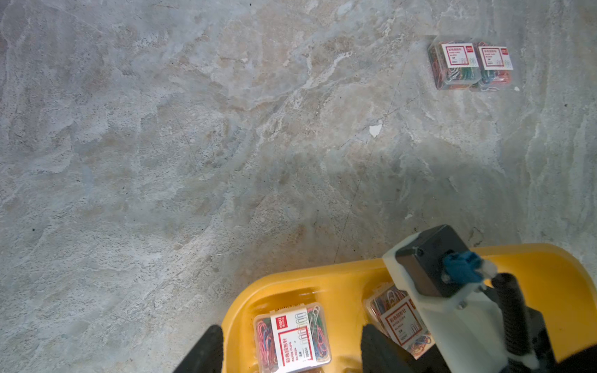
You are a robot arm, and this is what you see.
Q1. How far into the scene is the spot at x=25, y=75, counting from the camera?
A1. ~26.1 cm

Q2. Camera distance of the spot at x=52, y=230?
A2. ~22.7 cm

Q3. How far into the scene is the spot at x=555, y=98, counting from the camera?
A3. ~38.7 cm

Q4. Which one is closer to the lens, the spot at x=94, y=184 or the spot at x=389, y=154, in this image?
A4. the spot at x=94, y=184

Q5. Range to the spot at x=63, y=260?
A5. ~22.2 cm

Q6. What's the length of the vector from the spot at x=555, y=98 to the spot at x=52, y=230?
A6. ~68.3 cm

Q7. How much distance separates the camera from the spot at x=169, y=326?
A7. ~22.3 cm

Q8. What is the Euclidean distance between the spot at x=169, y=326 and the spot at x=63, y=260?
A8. ~12.0 cm

